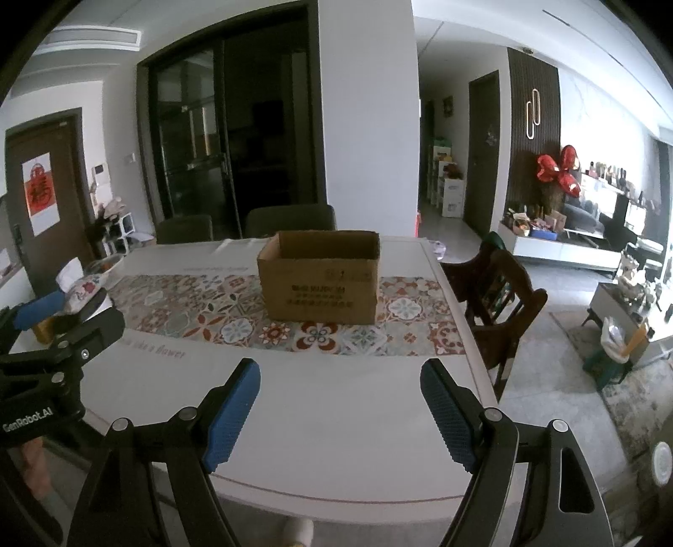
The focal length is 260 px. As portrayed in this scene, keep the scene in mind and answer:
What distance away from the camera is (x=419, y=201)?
4.080 metres

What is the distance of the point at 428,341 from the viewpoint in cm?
47.8

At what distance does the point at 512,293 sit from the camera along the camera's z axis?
23.42 inches

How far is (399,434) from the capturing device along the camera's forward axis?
321 mm

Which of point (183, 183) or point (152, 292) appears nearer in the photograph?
point (152, 292)

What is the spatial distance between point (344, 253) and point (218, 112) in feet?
5.542

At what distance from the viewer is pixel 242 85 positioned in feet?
4.353

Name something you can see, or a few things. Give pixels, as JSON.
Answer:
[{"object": "wooden chair", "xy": [501, 303]}]

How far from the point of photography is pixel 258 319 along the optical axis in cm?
55.9

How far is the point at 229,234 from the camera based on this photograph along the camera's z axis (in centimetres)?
195.0

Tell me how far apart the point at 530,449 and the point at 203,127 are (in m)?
2.202

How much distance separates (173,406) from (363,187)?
1545 mm

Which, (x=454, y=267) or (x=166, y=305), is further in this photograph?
(x=454, y=267)

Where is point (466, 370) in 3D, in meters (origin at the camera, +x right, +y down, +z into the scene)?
(0.224, 0.143, 0.408)

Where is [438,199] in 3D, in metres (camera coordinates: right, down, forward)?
(1.497, -1.374, 3.587)

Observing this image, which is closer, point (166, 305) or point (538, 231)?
point (166, 305)

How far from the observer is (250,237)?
100.1 cm

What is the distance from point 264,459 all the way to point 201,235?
3.354 feet
